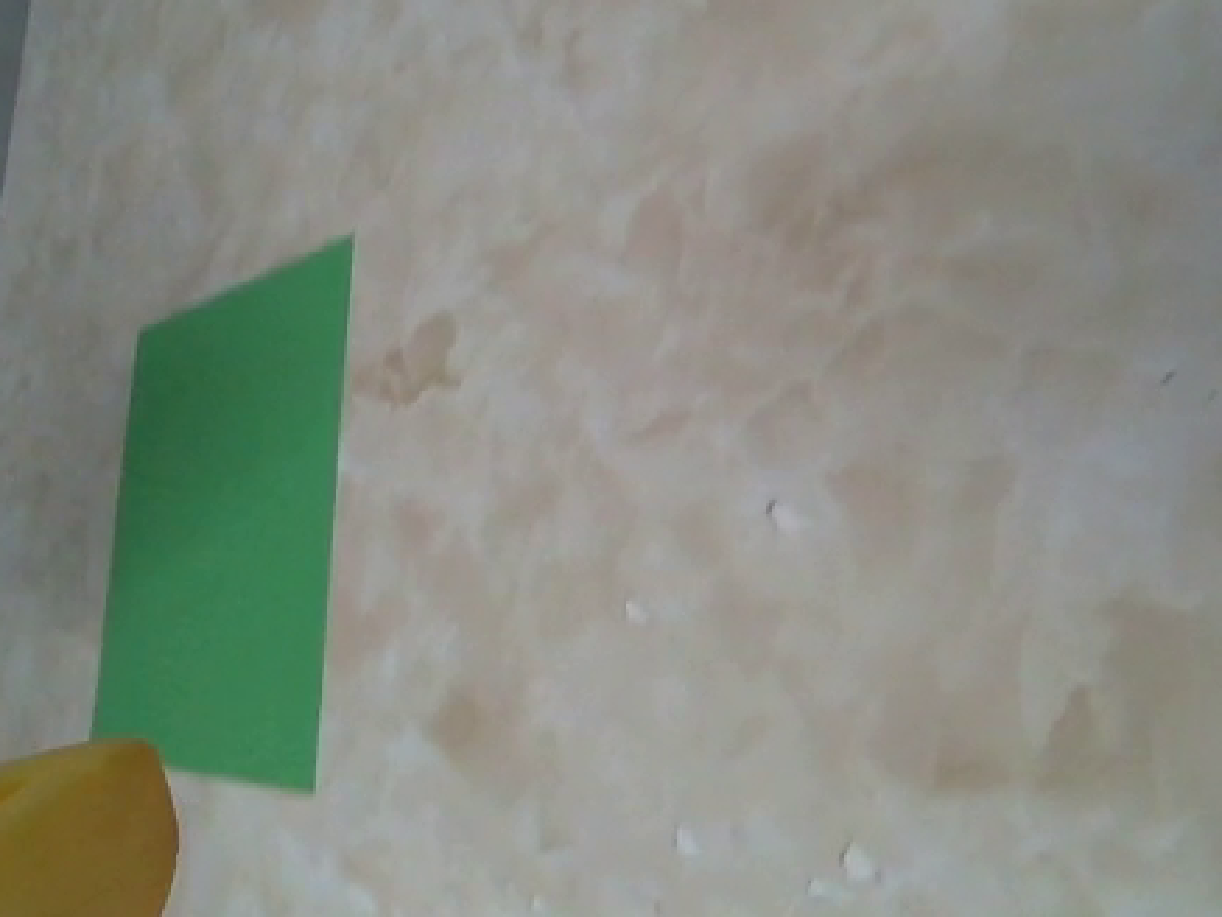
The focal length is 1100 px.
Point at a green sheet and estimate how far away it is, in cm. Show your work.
Pixel: (225, 501)
Opposite edges: (202, 771), (238, 289)
Apparent size = √((238 − 202)² + (771 − 289)²) = 483 px
True size ≈ 19.2 cm
Distance from the camera = focal length × true size ÷ apparent size = 1100 × 19.2 ÷ 483 = 43.7 cm
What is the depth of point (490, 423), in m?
0.33
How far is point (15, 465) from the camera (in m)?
0.62
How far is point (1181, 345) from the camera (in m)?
0.20
